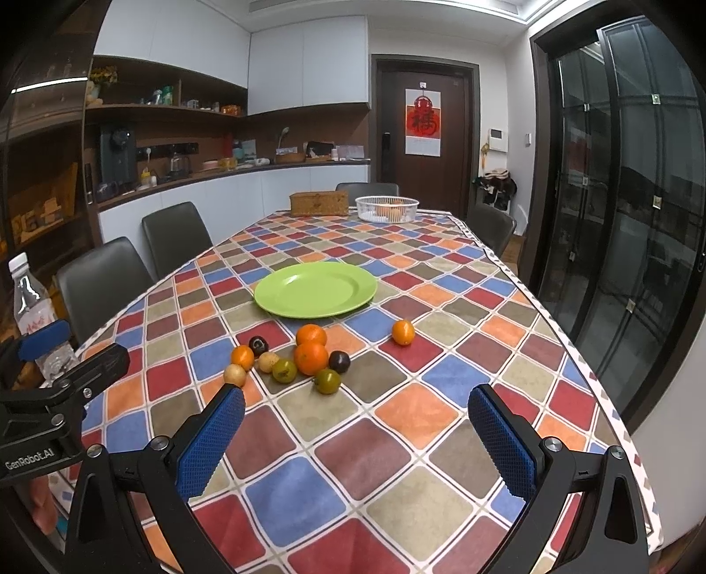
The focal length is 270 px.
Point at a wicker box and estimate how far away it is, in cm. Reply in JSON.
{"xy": [305, 202], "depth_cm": 112.2}
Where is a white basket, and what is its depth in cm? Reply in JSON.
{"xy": [373, 208], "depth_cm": 97.2}
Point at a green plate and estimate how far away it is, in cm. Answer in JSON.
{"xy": [317, 289], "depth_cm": 50.5}
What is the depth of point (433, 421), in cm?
25.5
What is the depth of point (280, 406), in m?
0.27
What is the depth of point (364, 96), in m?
1.65
